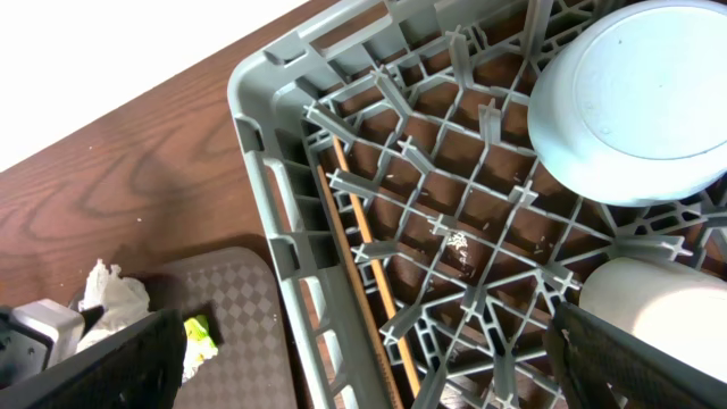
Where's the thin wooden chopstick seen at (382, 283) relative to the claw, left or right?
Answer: Right.
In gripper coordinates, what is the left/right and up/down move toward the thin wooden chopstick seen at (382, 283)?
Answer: 1.7 cm right, 11.3 cm down.
